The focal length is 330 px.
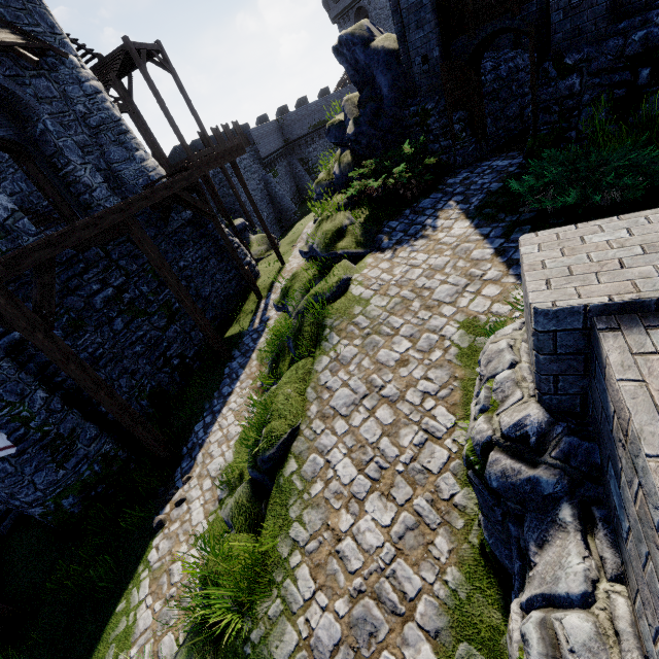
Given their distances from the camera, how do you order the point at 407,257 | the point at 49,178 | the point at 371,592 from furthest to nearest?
the point at 49,178, the point at 407,257, the point at 371,592

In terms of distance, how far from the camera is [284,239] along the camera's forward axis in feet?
80.8

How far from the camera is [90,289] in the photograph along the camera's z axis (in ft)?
33.3

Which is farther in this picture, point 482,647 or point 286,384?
point 286,384

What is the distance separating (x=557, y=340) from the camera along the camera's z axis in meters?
2.01

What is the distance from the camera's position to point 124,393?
998cm

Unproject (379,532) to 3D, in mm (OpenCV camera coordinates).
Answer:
(628, 2558, 4145)

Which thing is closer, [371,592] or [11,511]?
[371,592]

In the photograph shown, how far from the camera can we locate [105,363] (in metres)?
9.81

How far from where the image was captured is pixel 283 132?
36969 millimetres

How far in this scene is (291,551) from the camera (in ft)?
14.7

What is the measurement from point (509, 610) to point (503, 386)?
2.26 metres

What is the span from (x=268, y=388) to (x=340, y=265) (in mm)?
3675

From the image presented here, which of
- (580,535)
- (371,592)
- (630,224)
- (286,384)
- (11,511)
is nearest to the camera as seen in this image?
(580,535)

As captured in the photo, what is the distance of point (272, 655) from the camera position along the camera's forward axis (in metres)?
3.83

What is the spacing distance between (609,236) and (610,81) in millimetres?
6948

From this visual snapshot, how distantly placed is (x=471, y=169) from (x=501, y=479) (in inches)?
372

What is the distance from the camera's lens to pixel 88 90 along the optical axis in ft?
38.9

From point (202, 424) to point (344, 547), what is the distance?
661cm

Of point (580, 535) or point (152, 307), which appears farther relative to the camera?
point (152, 307)

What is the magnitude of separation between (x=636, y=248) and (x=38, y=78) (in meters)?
16.0

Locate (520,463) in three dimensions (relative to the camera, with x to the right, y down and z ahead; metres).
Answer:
(1.35, 0.95, 2.33)

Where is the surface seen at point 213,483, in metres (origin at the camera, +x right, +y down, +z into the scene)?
(-2.66, 3.53, 7.57)
